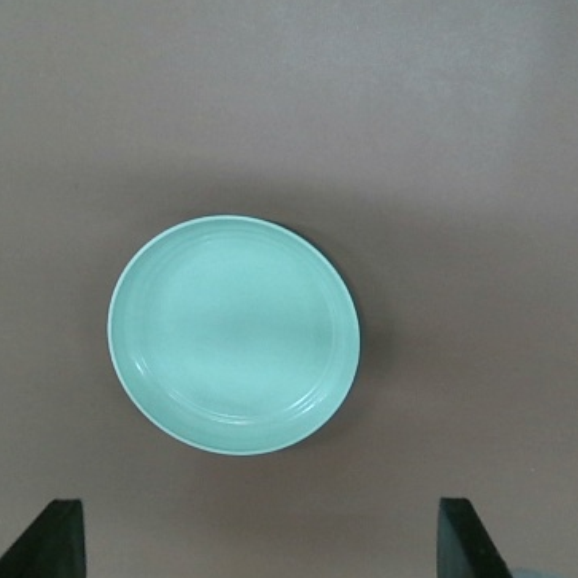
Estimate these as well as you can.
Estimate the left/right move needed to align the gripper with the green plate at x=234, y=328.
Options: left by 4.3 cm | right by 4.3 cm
left by 4.3 cm
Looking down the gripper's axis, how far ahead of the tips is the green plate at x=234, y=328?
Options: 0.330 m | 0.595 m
0.330 m
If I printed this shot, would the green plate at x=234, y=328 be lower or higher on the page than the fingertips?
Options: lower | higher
higher
